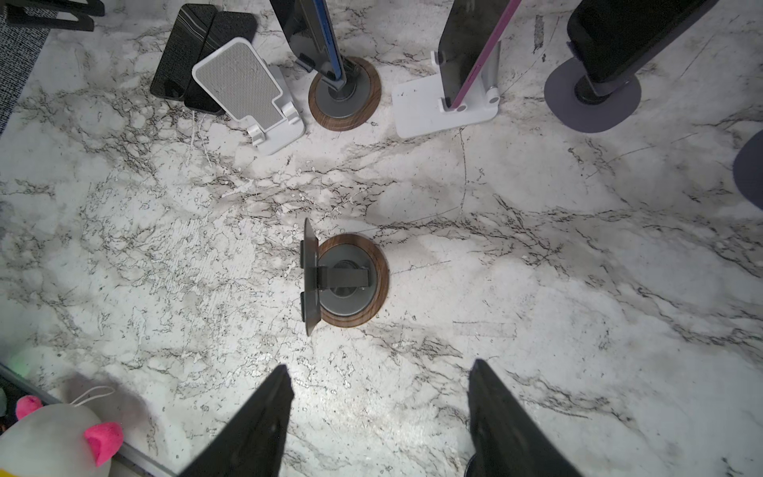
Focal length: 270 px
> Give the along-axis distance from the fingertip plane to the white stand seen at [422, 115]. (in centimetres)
26.3 centimetres.
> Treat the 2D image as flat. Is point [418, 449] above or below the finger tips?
Below.
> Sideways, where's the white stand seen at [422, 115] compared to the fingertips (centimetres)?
Right: 6.3 centimetres.
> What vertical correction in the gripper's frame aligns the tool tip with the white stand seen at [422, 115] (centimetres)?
Up: 5.8 centimetres.
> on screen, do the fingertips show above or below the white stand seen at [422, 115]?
Below.
